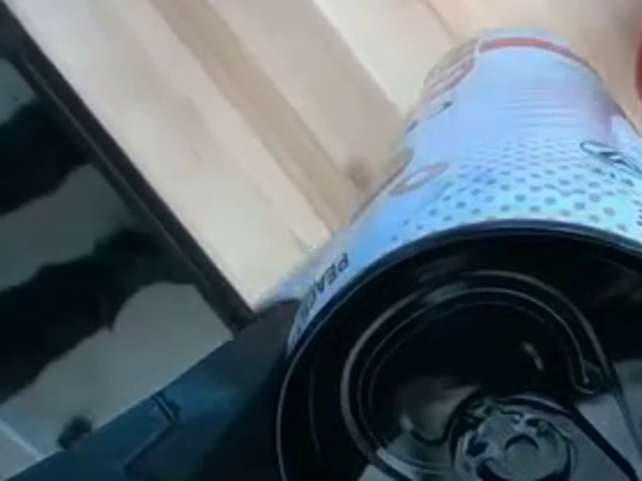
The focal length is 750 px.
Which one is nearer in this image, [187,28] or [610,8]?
[610,8]

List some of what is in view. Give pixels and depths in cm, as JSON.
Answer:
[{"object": "tall slim white can", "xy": [507, 222], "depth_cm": 7.3}]

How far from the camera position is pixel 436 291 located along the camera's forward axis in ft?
0.259

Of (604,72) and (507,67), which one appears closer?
(507,67)

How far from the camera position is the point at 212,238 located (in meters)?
0.432

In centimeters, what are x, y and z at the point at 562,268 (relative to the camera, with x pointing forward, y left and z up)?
(7.5, -2.5, -0.3)

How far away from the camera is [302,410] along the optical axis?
86 millimetres

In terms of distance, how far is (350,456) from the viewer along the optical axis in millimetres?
86

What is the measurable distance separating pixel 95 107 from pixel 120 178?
4.1 centimetres

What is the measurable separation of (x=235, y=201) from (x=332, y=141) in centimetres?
6.7

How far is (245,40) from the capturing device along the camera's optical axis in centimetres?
38.6

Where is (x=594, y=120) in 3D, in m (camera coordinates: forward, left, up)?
(0.107, -0.041, 0.018)

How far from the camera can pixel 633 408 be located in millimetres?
77

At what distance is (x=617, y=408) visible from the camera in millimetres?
77

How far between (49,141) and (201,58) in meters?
0.109

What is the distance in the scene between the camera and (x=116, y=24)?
0.411 m

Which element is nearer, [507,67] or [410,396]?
[410,396]
